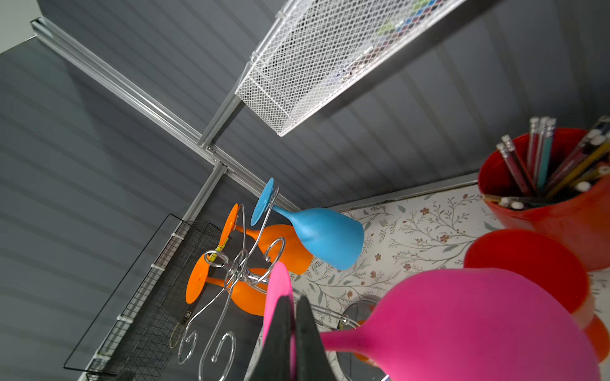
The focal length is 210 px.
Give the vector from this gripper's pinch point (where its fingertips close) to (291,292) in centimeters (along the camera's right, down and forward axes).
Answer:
(0.0, -0.6, 0.0)

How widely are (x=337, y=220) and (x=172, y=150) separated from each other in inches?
24.13

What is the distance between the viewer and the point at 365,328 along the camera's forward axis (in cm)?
12.5

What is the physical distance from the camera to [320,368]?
5.8 centimetres

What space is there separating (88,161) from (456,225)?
0.892 m

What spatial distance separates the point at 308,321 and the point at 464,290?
10.5cm

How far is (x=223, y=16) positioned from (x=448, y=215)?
0.572 m

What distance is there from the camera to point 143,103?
0.661 m

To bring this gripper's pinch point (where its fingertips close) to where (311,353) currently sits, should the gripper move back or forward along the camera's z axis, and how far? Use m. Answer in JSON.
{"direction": "back", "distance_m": 0.032}

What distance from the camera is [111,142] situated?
0.609 m

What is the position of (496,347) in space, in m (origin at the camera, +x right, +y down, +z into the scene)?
(0.100, 0.075, 0.106)

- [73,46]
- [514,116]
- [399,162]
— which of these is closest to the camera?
[514,116]

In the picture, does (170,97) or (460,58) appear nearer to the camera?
(460,58)

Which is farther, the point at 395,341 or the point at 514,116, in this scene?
the point at 514,116

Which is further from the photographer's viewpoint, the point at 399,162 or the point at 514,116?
the point at 399,162

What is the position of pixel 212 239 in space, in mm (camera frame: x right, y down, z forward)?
(-270, 167, 705)

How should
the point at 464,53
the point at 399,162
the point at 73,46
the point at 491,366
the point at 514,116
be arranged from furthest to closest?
the point at 73,46 → the point at 399,162 → the point at 514,116 → the point at 464,53 → the point at 491,366

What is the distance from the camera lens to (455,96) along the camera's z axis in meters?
0.365

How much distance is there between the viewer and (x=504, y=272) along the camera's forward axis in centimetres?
13.7

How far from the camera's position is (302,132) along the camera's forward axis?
561 mm

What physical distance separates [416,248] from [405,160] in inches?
7.55

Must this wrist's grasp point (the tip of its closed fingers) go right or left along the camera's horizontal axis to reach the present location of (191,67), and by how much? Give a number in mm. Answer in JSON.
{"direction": "left", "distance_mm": 248}

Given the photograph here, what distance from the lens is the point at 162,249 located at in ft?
2.053

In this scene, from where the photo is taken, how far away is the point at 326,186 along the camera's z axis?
0.717m

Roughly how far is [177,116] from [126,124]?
14.0cm

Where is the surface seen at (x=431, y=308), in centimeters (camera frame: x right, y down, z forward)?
(7.6, 6.4, 11.8)

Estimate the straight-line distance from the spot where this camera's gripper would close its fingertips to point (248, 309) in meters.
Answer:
0.347
